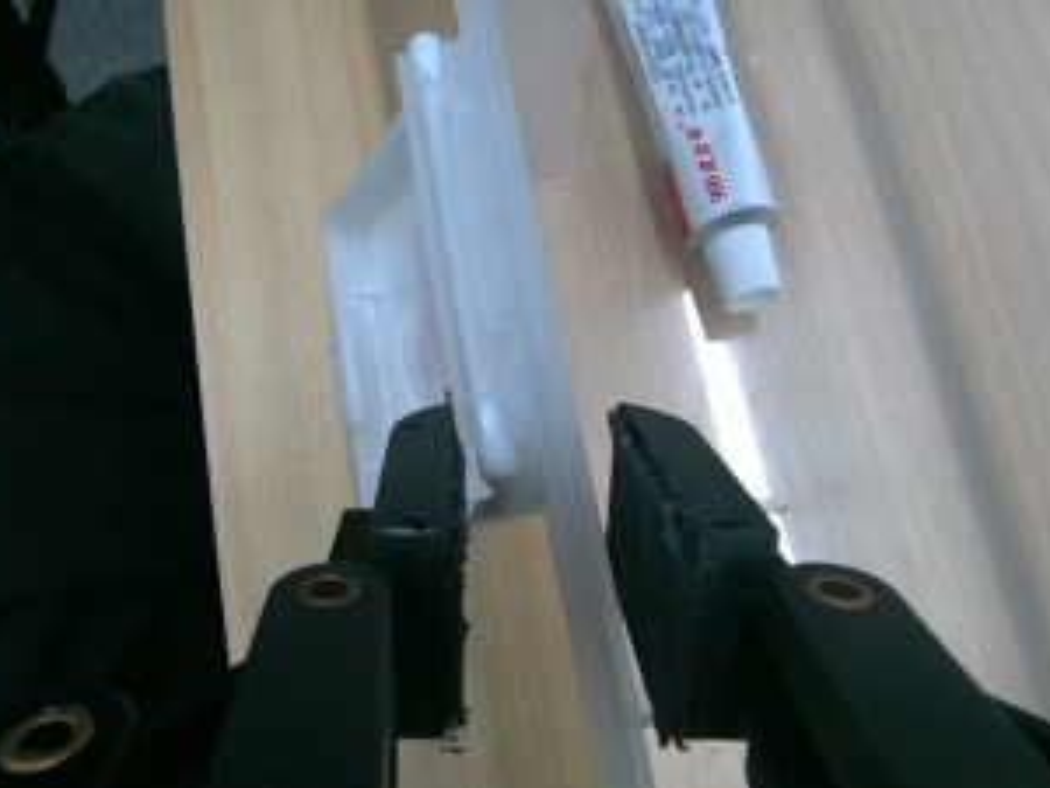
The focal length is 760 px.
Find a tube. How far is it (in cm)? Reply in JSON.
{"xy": [701, 138], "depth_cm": 17.6}
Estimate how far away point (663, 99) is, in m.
0.182
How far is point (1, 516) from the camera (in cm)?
20.3
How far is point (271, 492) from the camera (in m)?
0.195
